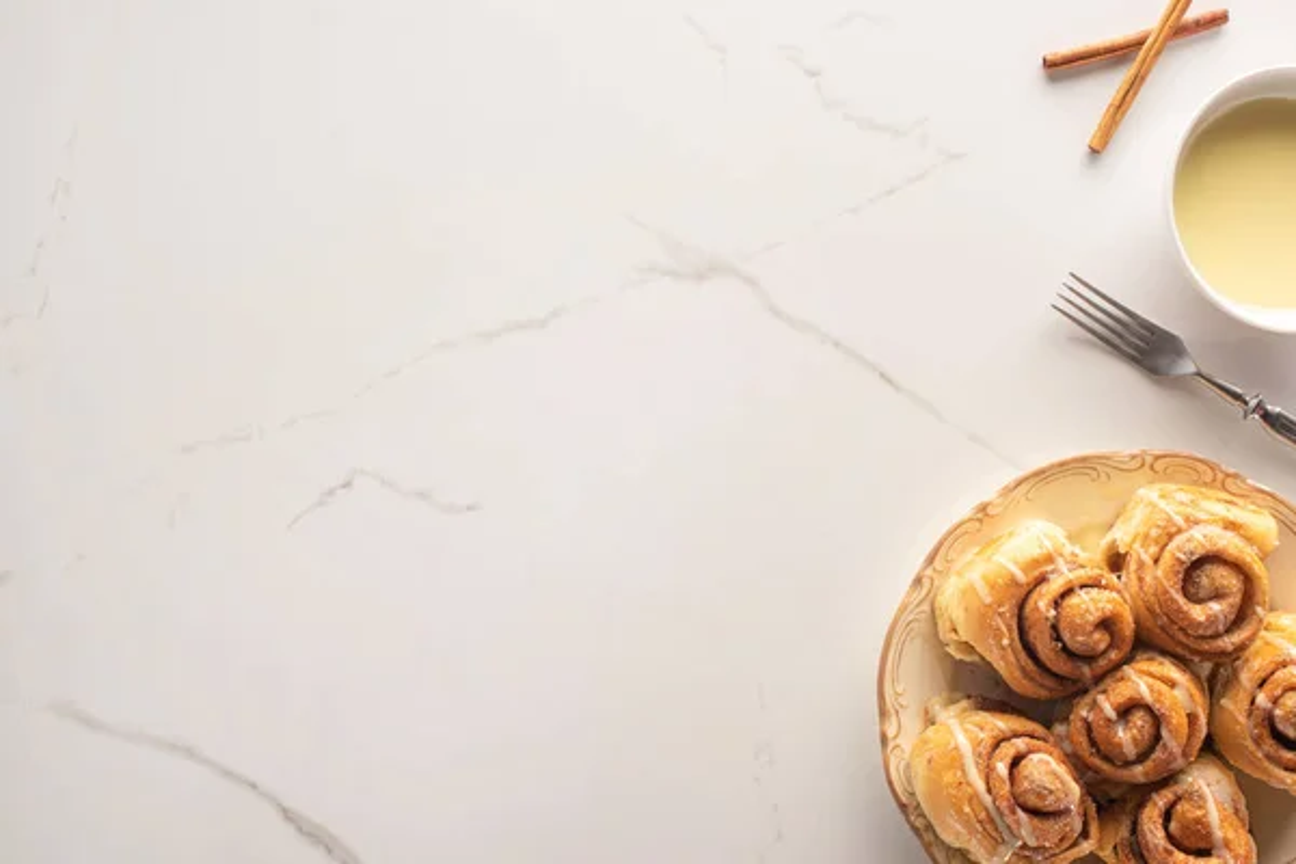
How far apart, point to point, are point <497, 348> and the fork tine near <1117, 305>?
0.255 m
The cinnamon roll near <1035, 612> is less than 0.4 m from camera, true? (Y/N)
N
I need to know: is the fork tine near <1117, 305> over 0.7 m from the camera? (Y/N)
Y
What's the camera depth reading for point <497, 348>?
0.911 m
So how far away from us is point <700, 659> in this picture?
0.900 m
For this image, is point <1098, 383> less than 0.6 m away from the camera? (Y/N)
N
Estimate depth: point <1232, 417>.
0.887 m
